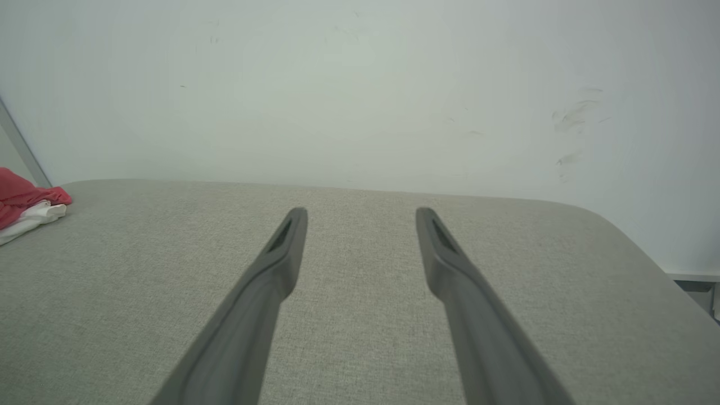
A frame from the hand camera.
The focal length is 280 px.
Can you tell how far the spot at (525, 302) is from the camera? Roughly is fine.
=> 28 cm
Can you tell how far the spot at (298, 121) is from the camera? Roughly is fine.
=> 62 cm
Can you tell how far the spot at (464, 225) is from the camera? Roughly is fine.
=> 40 cm
